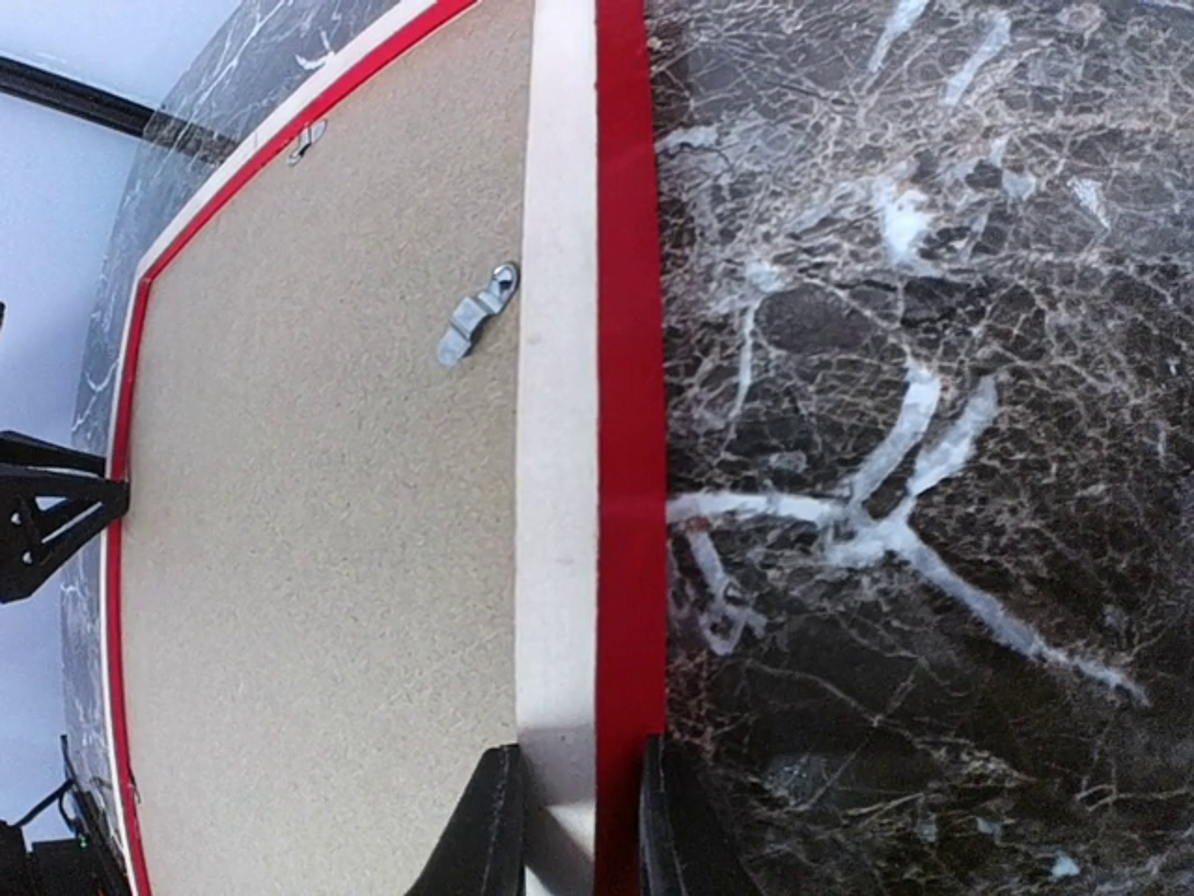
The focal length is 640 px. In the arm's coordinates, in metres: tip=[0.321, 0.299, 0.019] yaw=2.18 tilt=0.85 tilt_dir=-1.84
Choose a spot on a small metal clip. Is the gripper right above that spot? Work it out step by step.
Small metal clip: at (312, 131)
Spot straight below the gripper: (582, 773)
Offset right in the image: about -0.122 m
Offset up in the image: about 0.183 m
Image right, in the arm's axes = (cos(yaw), sin(yaw)) = (cos(2.18), sin(2.18)) = (-0.572, 0.820)
Image up, in the arm's axes = (-sin(yaw), cos(yaw)) = (-0.820, -0.572)
Move = offset right * image right + offset up * image up = -0.122 * (-0.572, 0.820) + 0.183 * (-0.820, -0.572) = (-0.080, -0.205) m
Goal = tip + move = (0.321, 0.299) + (-0.080, -0.205) = (0.241, 0.094) m
Distance to move = sqrt((-0.080)^2 + (-0.205)^2) = 0.220 m
Lined up (within 0.02 m)? 0.220 >= 0.02, so no
